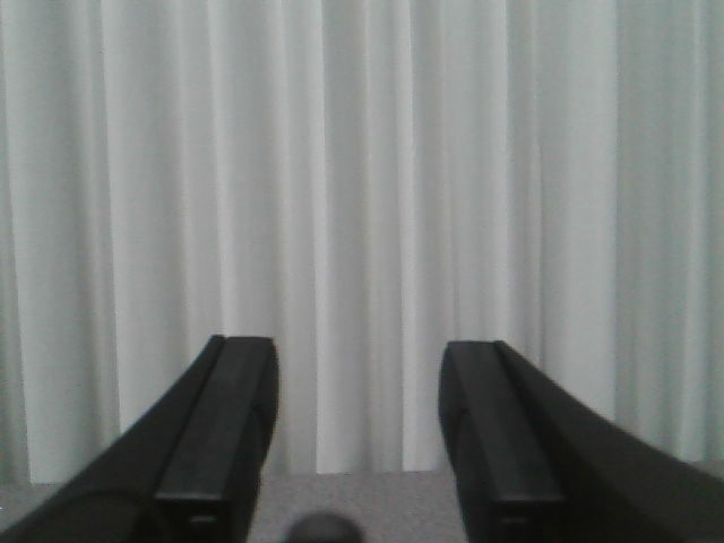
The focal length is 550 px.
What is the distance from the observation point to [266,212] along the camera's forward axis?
77.4cm

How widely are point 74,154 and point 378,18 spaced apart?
1.477ft

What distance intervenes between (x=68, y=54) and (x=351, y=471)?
2.296 ft

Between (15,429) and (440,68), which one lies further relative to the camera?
(15,429)

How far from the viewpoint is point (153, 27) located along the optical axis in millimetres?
746

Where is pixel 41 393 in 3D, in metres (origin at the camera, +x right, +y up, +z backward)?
(-0.454, -0.207, -0.790)

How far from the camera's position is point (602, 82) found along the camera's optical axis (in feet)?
2.456

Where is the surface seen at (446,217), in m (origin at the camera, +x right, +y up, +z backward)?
(0.116, 0.040, -0.773)

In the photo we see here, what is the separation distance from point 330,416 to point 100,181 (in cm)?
46.2

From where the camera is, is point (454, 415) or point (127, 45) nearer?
point (454, 415)

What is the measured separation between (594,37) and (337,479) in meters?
0.699

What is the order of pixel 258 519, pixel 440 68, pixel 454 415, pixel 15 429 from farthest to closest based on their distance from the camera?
pixel 15 429, pixel 440 68, pixel 258 519, pixel 454 415

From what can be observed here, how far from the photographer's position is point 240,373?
0.100 metres

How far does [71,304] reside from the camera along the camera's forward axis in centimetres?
78.3

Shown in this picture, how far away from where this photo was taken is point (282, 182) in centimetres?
77.1

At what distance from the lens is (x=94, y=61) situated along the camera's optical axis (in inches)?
29.48

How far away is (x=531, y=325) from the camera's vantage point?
794 mm

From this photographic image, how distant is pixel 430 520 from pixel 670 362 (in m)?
0.409

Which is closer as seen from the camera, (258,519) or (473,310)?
(258,519)

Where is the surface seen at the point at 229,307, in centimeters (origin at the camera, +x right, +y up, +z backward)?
(-19.0, -8.6, -78.7)

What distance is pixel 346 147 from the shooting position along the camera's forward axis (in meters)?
0.757

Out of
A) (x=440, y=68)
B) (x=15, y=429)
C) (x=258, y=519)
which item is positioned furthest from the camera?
(x=15, y=429)
